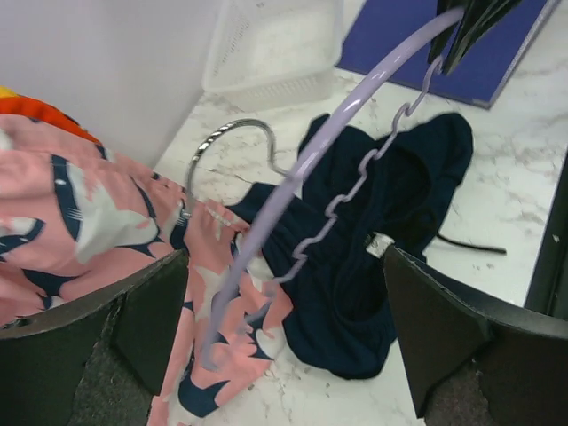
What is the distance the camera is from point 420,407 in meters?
0.110

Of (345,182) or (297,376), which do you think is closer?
(297,376)

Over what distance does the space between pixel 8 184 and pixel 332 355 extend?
1.210ft

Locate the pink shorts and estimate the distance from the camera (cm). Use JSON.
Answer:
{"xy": [89, 222], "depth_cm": 28.9}

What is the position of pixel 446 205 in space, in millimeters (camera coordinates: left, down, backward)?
(-228, -13, -500)

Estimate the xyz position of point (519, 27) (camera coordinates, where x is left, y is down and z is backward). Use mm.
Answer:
(-371, -300, -553)

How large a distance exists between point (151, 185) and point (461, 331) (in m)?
0.353

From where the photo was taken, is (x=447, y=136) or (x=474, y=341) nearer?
(x=474, y=341)

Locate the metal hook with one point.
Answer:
(229,125)

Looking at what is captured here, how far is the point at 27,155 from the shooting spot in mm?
254

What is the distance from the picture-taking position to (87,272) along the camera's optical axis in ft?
1.073

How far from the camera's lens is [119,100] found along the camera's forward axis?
647 millimetres

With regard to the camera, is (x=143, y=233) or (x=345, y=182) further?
(x=345, y=182)

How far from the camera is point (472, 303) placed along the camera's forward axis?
88 millimetres

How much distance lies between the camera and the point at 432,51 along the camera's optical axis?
0.986 feet

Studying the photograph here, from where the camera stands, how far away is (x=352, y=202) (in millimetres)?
537

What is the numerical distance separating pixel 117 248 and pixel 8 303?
94 mm

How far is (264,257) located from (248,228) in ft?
0.173

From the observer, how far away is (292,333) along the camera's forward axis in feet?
1.499
